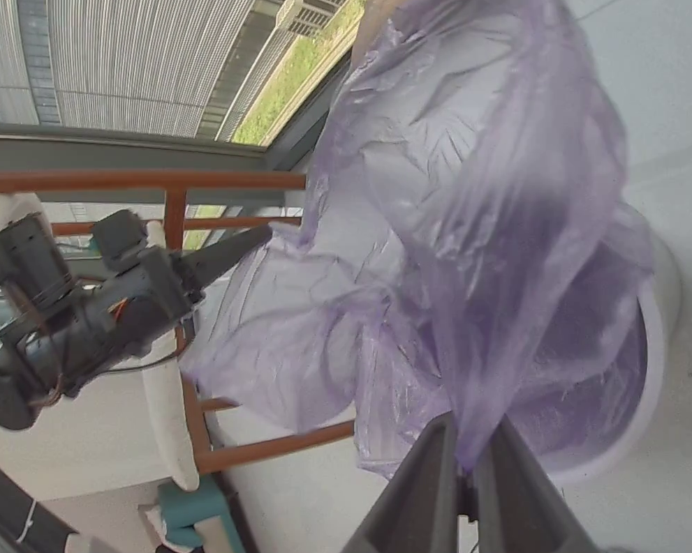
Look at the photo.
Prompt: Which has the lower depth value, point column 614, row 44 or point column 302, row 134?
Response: point column 614, row 44

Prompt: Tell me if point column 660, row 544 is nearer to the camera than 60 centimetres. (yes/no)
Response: yes

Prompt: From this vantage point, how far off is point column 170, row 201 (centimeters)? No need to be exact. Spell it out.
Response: fifty-two centimetres

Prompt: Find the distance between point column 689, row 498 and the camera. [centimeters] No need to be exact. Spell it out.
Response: twenty-six centimetres

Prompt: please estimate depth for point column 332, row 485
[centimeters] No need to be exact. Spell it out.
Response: one hundred nine centimetres

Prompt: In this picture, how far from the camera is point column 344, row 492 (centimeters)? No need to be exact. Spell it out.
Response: one hundred three centimetres

